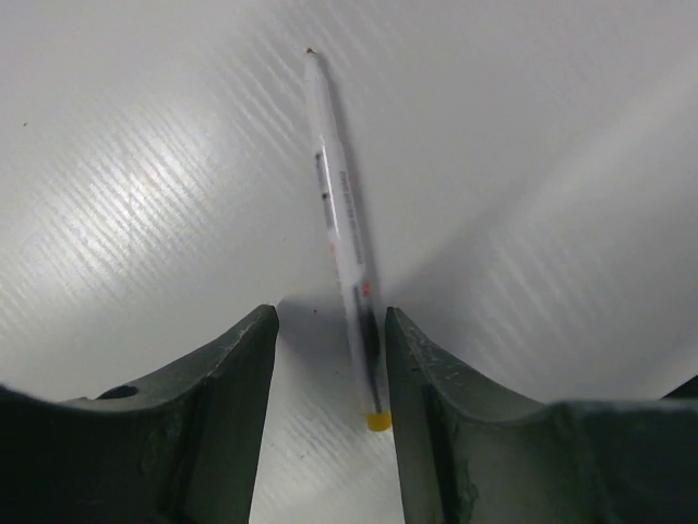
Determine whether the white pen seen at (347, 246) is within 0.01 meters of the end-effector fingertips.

no

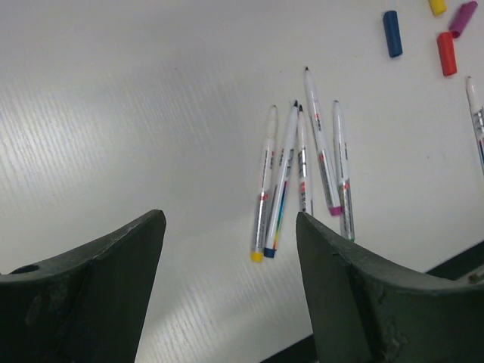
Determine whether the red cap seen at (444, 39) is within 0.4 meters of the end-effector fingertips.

yes

